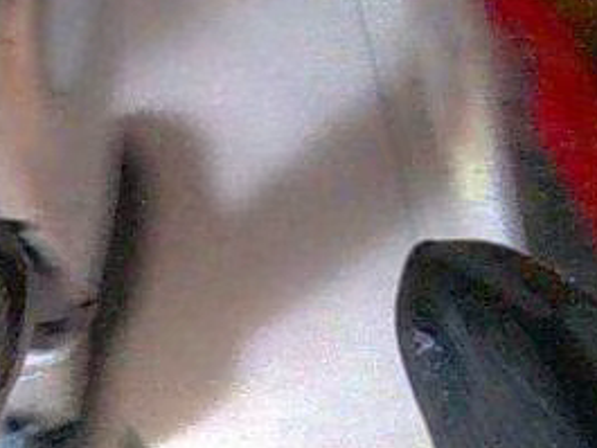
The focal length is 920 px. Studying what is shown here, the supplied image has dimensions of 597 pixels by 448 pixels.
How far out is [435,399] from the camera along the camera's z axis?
96 mm

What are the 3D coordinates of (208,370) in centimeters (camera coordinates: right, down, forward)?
(-5.7, 9.1, 57.0)

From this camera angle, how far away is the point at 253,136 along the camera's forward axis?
564 millimetres

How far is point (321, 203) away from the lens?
1.885 ft

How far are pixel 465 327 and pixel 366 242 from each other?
19.48 inches

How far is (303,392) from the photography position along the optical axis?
57.7 cm

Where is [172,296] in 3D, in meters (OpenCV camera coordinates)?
(-0.079, 0.045, 0.564)

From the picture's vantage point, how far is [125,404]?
0.564 meters

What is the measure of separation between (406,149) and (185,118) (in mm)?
138

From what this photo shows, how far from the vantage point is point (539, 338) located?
0.077m

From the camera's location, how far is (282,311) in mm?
575

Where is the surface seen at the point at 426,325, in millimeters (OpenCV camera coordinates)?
(13, 10, 95)

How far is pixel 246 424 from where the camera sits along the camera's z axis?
0.573m

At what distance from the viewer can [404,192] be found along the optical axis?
58.2cm

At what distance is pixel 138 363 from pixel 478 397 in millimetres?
498
